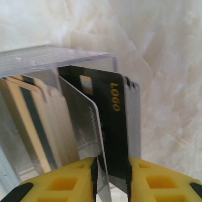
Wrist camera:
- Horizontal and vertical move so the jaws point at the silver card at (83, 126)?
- Left 1.6 centimeters and up 1.9 centimeters
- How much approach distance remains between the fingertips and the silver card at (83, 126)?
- Approximately 1.1 centimeters
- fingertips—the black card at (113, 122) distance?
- Approximately 2.6 centimeters
